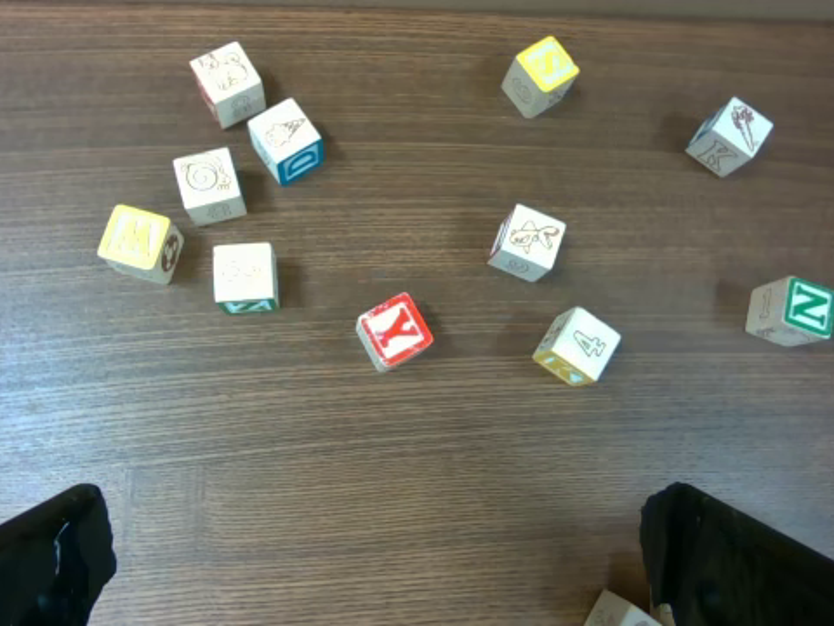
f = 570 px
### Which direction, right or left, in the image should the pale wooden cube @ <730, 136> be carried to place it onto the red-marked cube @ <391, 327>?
Left

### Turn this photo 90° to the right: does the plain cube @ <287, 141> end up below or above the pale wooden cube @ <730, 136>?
Above

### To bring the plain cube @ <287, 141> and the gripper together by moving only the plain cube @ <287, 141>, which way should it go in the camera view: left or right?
Right

